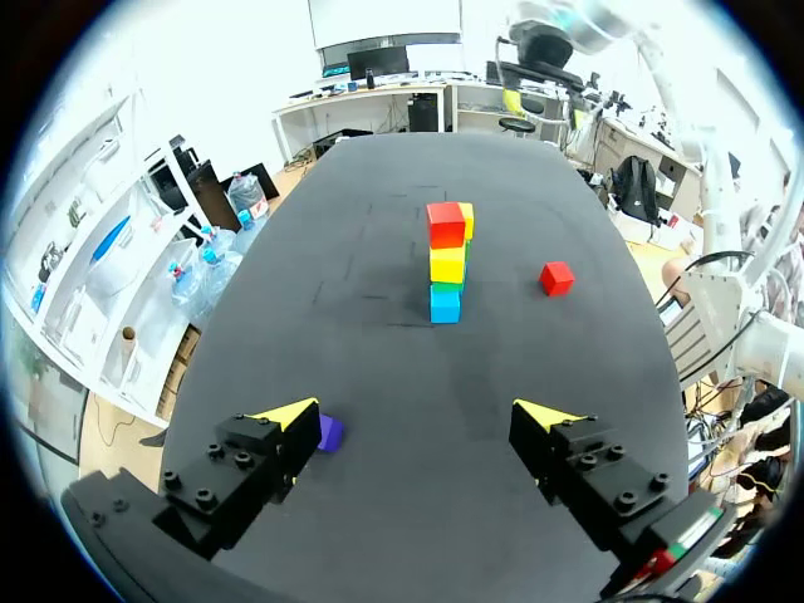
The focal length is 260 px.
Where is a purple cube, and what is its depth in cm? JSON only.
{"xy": [331, 426], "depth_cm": 20.4}
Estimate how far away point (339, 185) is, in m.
0.50
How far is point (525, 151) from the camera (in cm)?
58.4
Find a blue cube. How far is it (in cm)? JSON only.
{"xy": [445, 302], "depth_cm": 27.2}
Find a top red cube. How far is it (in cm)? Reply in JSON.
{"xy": [445, 216], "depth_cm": 21.4}
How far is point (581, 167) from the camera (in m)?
1.85
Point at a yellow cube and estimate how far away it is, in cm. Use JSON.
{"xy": [447, 260], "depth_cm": 22.8}
